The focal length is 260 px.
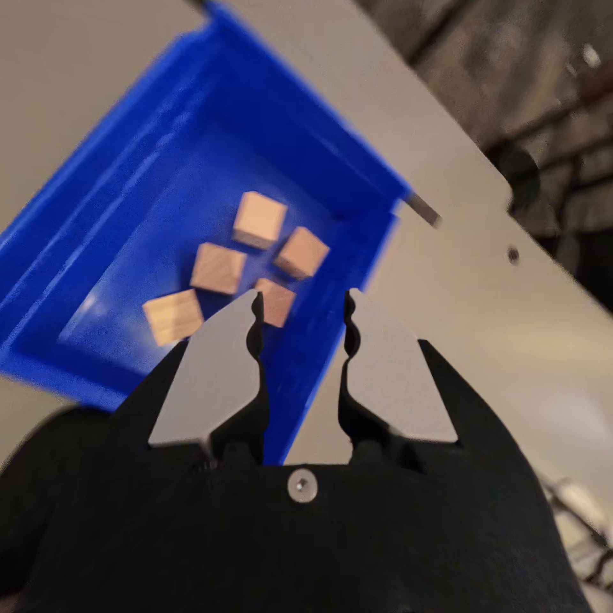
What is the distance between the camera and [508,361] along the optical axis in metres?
0.488

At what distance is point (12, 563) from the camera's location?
0.198m

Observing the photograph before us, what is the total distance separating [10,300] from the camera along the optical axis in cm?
16.0

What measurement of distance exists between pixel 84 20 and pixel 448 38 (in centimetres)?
195.8

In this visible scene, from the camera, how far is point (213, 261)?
235 millimetres

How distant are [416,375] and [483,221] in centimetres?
47.6

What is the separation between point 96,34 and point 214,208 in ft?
0.598

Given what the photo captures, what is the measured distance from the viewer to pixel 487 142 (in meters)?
1.506

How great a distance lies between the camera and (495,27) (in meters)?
1.569

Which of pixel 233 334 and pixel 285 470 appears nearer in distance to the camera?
pixel 285 470

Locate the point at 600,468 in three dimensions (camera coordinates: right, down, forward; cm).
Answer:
(67.8, 37.3, 59.3)

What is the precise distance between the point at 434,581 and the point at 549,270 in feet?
2.390

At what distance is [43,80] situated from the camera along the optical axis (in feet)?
0.740

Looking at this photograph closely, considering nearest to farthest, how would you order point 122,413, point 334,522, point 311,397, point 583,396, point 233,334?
point 334,522
point 122,413
point 233,334
point 311,397
point 583,396

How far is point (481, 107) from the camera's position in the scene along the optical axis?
149.9 cm

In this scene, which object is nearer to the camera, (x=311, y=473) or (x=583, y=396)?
(x=311, y=473)

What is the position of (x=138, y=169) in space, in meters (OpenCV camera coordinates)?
(-0.134, -0.110, 0.206)

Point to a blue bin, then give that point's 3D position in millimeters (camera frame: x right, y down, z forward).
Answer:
[109, 185], at (-142, -87, 185)
